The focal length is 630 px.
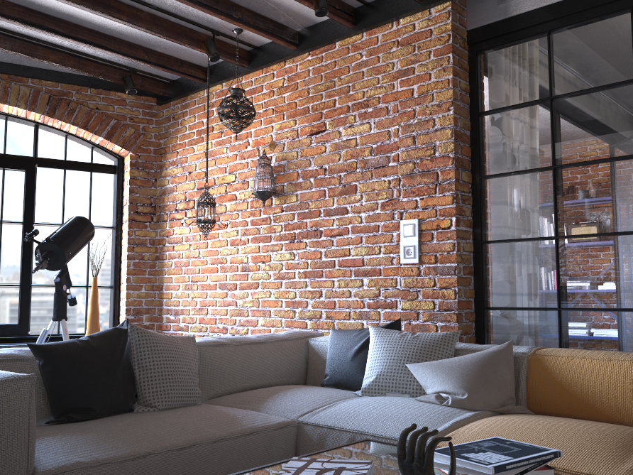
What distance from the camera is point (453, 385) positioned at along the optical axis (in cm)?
267

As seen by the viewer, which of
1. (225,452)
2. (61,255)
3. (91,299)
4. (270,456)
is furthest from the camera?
(91,299)

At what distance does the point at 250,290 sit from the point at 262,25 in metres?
1.85

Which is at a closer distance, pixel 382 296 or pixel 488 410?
pixel 488 410

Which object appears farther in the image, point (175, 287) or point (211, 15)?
point (175, 287)

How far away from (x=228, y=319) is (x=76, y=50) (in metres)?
2.32

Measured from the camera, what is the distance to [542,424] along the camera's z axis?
2268 mm

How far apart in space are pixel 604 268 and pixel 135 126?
3979 mm

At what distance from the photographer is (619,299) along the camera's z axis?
308 centimetres

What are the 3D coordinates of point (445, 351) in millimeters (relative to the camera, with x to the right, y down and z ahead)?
(613, 544, 2995)

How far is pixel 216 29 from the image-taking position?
4364mm

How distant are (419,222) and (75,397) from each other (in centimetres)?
208

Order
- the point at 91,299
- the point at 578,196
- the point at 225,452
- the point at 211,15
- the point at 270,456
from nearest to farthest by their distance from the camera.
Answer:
the point at 225,452 < the point at 270,456 < the point at 578,196 < the point at 211,15 < the point at 91,299

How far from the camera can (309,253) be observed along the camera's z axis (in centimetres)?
423

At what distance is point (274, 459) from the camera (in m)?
2.50

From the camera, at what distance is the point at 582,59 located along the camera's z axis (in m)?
3.29

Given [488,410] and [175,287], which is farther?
[175,287]

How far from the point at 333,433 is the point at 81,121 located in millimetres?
3810

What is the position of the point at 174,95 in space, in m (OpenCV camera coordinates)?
(-1.20, -1.21, 5.35)

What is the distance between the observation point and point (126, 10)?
398 cm

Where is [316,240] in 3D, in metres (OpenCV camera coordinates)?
(0.00, 0.02, 4.20)

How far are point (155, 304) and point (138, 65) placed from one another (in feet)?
6.52

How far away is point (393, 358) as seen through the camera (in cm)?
302
